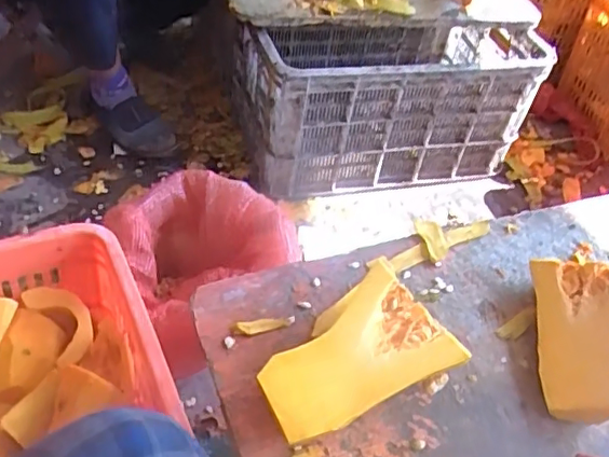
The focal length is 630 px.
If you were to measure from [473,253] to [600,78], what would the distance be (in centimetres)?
84.9

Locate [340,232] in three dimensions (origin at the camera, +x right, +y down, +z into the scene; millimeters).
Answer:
(65, 7, 1145)

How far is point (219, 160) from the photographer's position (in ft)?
3.820

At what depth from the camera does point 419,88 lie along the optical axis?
3.426 feet

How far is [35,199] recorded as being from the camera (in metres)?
1.041

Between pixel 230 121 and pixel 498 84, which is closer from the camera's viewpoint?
pixel 498 84

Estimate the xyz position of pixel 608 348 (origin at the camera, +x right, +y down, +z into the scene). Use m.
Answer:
(0.263, 0.104, 0.548)

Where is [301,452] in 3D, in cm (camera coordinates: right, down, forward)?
(-0.2, 17.4, 49.2)

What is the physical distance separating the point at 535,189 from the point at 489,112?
0.696 feet

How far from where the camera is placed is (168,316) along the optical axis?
29.49 inches

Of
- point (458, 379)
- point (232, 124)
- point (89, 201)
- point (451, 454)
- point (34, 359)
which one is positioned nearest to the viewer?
point (451, 454)

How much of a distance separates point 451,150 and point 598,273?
607 mm

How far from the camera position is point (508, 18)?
1.096 meters

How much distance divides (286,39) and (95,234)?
708 millimetres

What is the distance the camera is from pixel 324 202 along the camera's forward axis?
113.7 centimetres

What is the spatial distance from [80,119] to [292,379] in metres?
0.853

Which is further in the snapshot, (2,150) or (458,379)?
(2,150)

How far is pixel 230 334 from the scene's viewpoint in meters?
0.567

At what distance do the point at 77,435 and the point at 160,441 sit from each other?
0.143 feet

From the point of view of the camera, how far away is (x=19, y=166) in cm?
108.1

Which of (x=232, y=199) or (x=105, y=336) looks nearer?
(x=105, y=336)

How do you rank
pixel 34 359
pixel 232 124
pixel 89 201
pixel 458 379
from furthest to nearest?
pixel 232 124
pixel 89 201
pixel 34 359
pixel 458 379

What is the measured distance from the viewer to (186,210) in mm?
923
